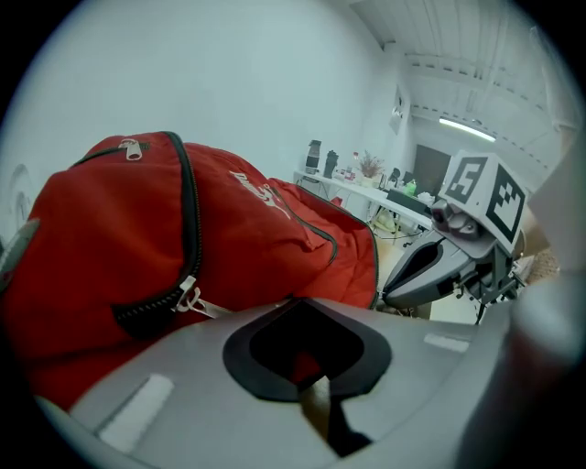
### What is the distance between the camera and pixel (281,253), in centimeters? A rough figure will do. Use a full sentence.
The distance from the camera to pixel (281,253) is 11 cm.

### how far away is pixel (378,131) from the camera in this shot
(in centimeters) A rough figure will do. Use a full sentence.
From the lens, pixel (378,131) is about 127 cm away.

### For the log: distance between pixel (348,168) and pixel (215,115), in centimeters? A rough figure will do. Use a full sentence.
A string stretched from pixel (348,168) to pixel (215,115) would measure 85 cm.

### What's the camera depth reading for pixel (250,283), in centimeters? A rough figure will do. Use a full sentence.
In camera coordinates, pixel (250,283) has a depth of 9 cm.

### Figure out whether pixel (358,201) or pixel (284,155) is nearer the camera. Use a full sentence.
Out of pixel (284,155) and pixel (358,201), closest to the camera is pixel (284,155).

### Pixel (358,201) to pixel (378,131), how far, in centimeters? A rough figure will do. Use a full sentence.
The straight-line distance between pixel (358,201) and pixel (378,131) is 91 cm.

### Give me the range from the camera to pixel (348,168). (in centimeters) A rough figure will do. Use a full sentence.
The distance between the lens and pixel (348,168) is 86 cm.

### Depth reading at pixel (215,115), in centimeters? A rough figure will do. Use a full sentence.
The photo places pixel (215,115) at a depth of 52 cm.

